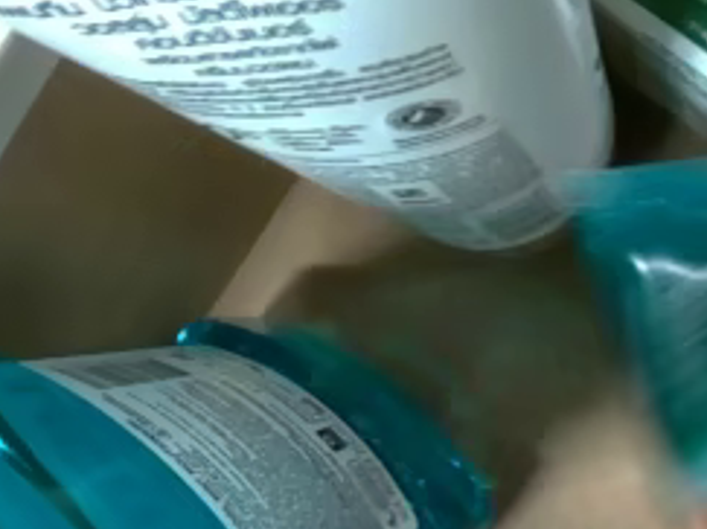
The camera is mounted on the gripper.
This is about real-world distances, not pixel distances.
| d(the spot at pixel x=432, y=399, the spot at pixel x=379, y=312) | 2.4 centimetres |
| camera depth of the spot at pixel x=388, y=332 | 22.6 centimetres |
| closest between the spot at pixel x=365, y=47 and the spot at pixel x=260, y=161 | The spot at pixel x=365, y=47 |
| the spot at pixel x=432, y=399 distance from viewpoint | 22.2 centimetres |
